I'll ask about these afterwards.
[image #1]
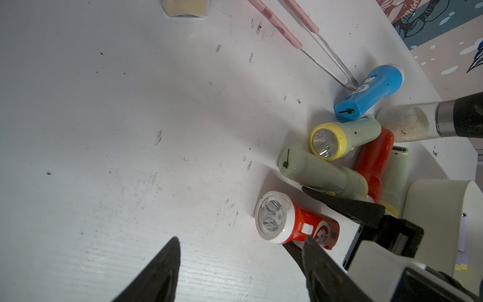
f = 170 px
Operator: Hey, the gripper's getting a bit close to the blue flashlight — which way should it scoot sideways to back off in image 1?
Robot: Left.
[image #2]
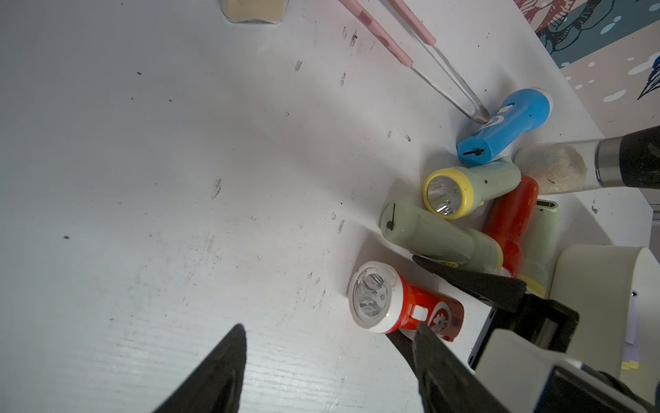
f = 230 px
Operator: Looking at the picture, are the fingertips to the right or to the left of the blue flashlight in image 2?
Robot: Left.
